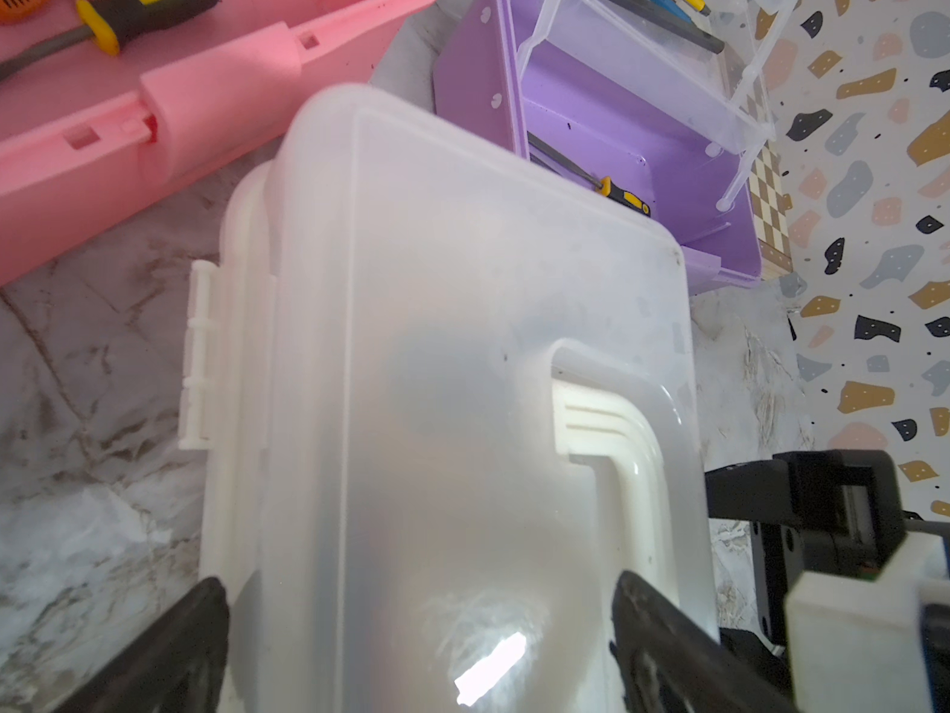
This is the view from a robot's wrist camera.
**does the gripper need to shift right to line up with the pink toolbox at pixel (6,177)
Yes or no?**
no

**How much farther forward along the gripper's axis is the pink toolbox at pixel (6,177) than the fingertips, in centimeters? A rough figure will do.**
4 centimeters or so.

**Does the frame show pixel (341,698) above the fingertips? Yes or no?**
No.

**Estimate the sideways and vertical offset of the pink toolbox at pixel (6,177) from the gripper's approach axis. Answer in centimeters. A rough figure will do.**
It's 10 centimeters to the left and 8 centimeters up.

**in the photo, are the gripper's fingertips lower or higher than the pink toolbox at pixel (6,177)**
In the photo, the gripper's fingertips appear lower than the pink toolbox at pixel (6,177).

